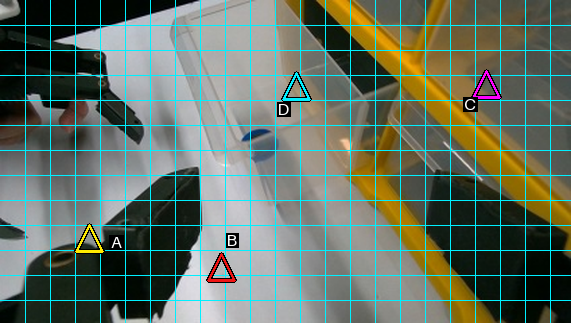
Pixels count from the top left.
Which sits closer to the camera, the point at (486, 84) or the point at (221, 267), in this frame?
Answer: The point at (486, 84)
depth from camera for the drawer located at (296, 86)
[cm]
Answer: Around 26.6 centimeters
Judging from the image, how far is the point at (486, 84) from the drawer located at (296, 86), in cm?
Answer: Around 17.4 centimeters
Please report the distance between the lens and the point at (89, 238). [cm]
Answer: Around 22.4 centimeters
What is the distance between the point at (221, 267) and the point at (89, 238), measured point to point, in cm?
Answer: Around 10.8 centimeters
